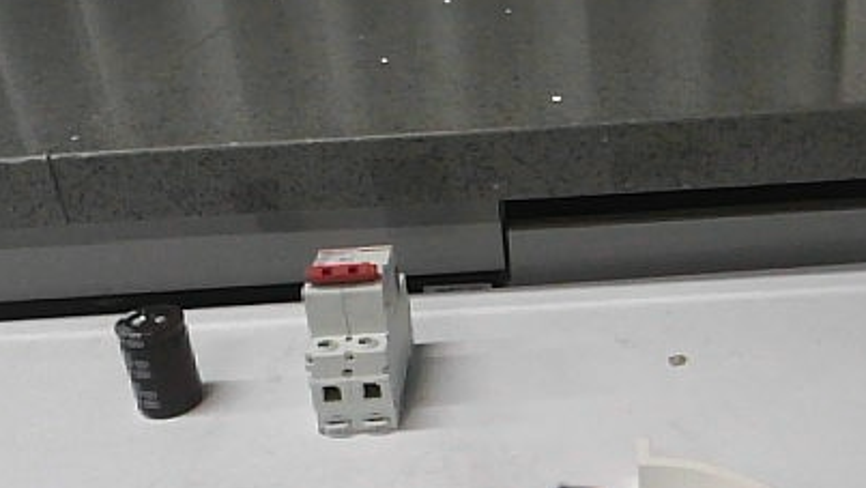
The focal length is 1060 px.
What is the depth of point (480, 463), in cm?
44.6
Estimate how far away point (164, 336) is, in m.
0.481
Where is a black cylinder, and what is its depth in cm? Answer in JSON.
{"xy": [155, 347], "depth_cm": 48.0}
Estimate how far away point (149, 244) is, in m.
0.582
